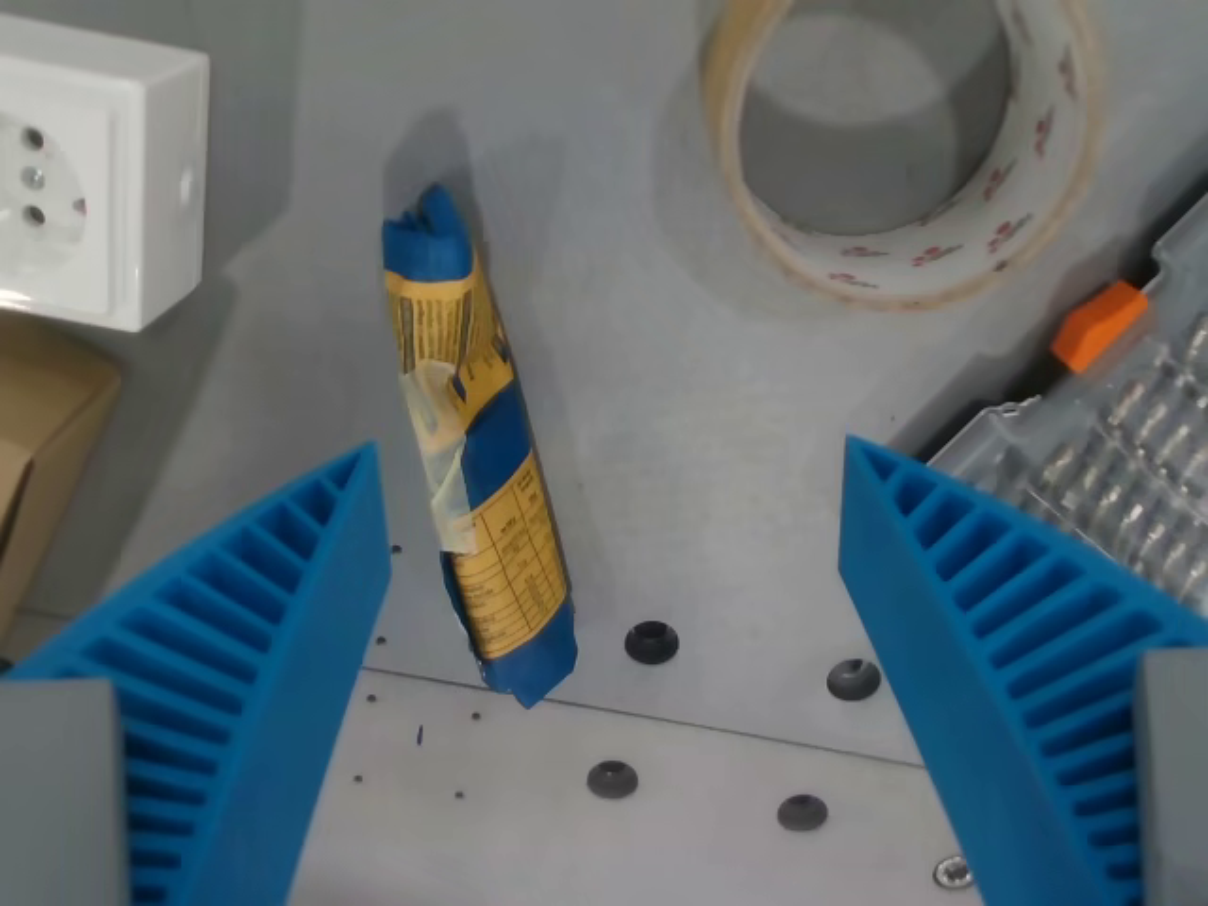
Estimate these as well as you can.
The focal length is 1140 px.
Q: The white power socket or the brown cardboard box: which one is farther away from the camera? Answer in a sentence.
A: The brown cardboard box is the farther one.
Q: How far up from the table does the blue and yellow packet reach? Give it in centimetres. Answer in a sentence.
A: It's 3.8 centimetres tall.
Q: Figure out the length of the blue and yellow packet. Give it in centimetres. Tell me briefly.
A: around 15.1 centimetres
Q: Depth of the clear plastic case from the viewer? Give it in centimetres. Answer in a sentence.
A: It's roughly 33.0 centimetres from the lens.
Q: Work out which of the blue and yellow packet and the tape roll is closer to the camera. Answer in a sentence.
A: The tape roll is closest.
